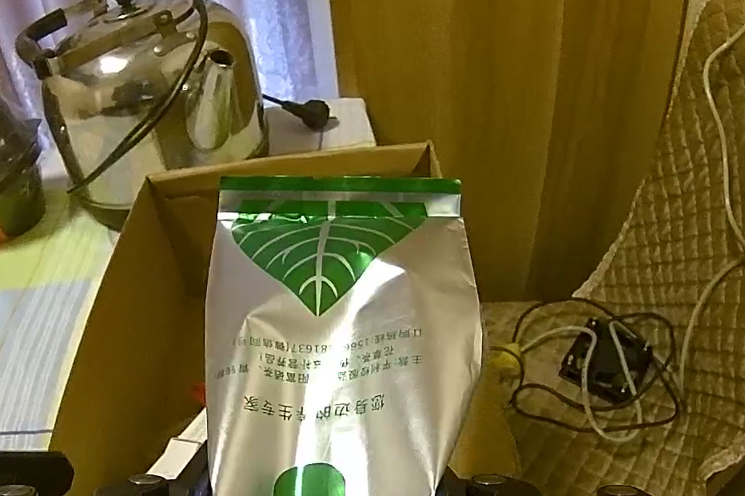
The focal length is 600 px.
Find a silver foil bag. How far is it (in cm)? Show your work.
Position in the image: (341, 292)
Endpoints: (207, 397), (469, 397)
Span in pixels = 469 - 207 = 262 px
Actual span ~ 5.5 cm
Distance = focal length * actual span / span in pixels = 600 * 5.5 / 262 = 12.6 cm
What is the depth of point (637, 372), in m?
0.748
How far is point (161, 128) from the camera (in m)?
0.506
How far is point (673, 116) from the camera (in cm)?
64.9
